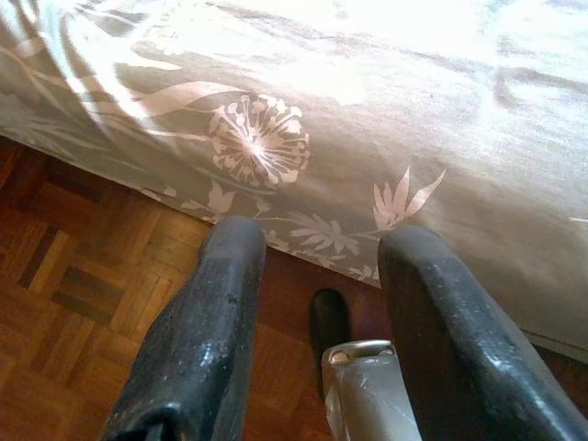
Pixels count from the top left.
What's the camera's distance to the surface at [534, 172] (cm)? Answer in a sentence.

The distance from the camera to the surface at [534, 172] comes out to 27 cm.

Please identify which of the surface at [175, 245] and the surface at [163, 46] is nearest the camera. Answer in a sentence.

In the depth comparison of the surface at [175, 245] and the surface at [163, 46], the closer one is the surface at [163, 46].

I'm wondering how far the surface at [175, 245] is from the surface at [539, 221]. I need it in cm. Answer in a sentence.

The distance from the surface at [539, 221] to the surface at [175, 245] is 63 cm.

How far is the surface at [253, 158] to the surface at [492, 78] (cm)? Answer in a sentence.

The straight-line distance between the surface at [253, 158] and the surface at [492, 78] is 20 cm.

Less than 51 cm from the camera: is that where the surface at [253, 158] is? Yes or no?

yes

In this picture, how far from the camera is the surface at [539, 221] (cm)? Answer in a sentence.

The depth of the surface at [539, 221] is 27 cm.

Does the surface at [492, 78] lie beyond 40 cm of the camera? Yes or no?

no

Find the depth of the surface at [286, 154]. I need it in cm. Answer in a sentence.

The surface at [286, 154] appears at a camera distance of 30 cm.

